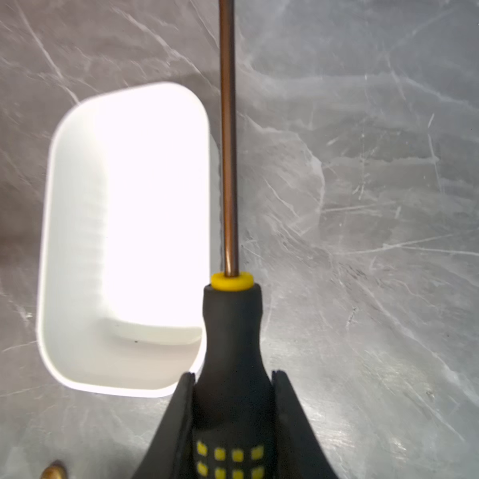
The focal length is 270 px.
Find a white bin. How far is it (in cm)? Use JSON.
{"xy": [131, 226], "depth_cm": 29.9}
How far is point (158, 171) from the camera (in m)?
0.300
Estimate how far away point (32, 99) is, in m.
0.369
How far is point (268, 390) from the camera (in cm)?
7.8
